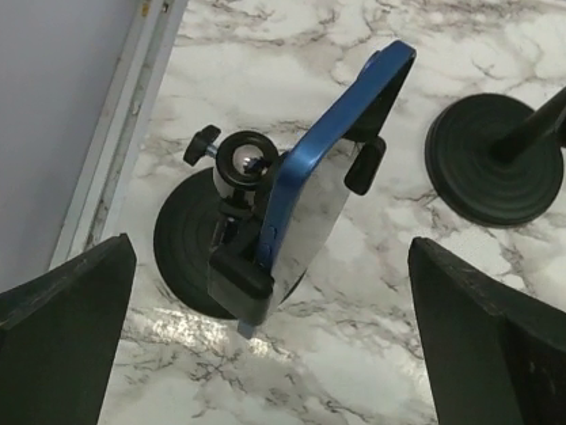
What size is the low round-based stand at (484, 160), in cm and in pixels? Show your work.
Actual size: about 11.3 cm
Edge pixels: (425, 160), (562, 160)
Apparent size = 562 - 425 = 137 px
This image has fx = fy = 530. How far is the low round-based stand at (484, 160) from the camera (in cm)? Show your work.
Depth = focal length * actual size / apparent size = 530 * 11.3 / 137 = 43.7 cm
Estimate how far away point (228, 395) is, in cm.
35.8
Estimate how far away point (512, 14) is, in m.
0.48
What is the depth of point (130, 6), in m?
0.46
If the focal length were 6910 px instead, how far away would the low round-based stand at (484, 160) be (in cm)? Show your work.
Depth = focal length * actual size / apparent size = 6910 * 11.3 / 137 = 569.9 cm
